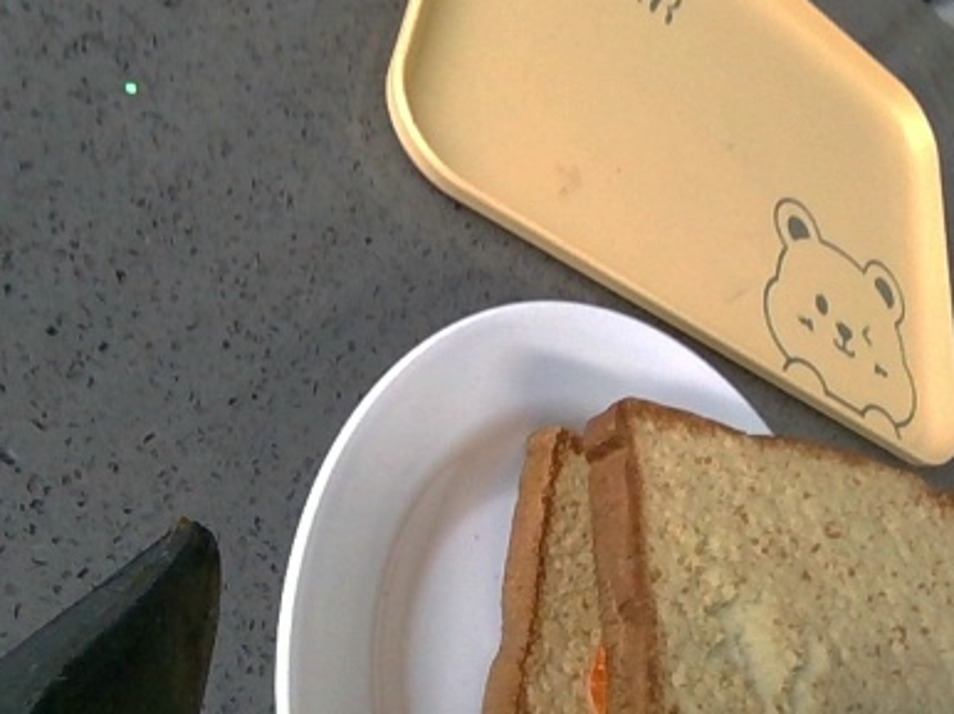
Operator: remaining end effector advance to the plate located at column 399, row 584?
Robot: 110 mm
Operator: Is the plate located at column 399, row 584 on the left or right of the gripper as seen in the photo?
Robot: left
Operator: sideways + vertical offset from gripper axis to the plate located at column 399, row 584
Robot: left 39 mm; down 107 mm
